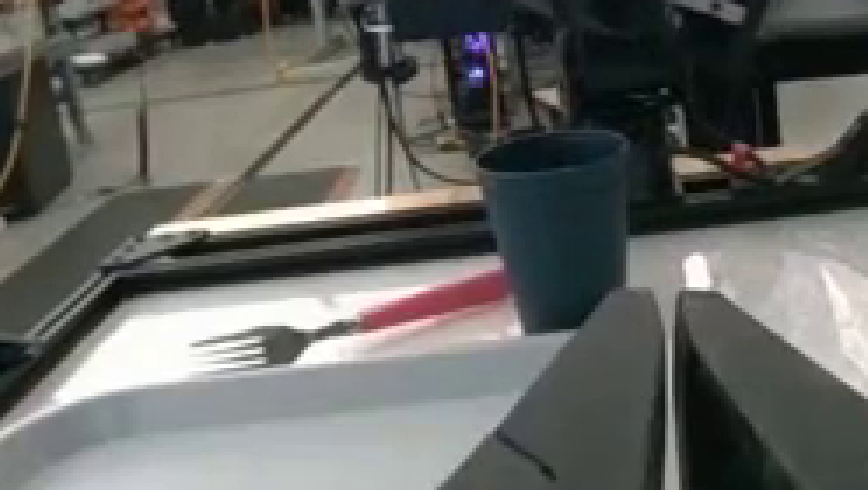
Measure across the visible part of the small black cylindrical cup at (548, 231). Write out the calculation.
Actual size ≈ 6.2 cm
Edge pixels: (500, 240), (624, 219)
Size in pixels = √((624 - 500)² + (240 - 219)²) = 126 px
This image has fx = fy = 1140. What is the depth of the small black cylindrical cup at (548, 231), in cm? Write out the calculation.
Depth = focal length × actual size / size in pixels = 1140 × 6.2 / 126 = 56.1 cm
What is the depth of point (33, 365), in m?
0.577
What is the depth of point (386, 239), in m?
0.686
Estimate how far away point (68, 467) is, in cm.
46.2
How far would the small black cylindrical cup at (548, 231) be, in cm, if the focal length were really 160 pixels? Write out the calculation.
Depth = focal length × actual size / size in pixels = 160 × 6.2 / 126 = 7.9 cm
